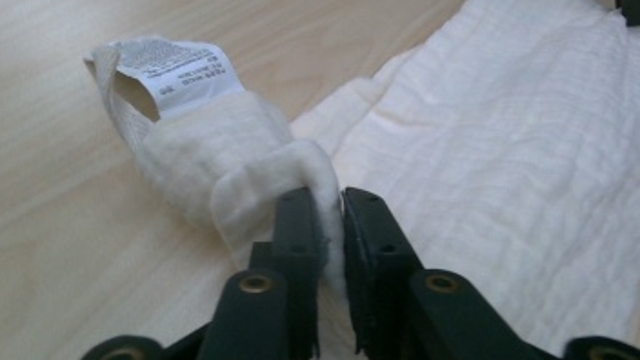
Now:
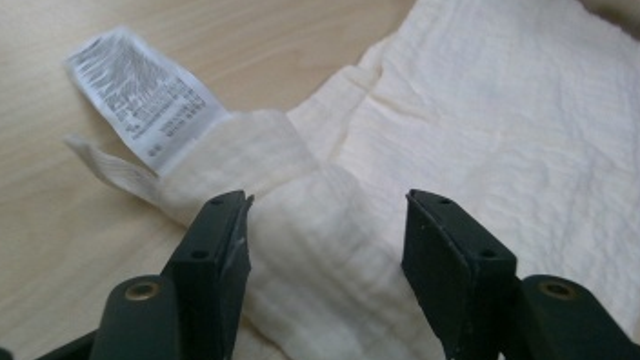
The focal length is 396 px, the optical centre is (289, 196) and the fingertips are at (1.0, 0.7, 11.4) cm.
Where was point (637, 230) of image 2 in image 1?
[639, 254]
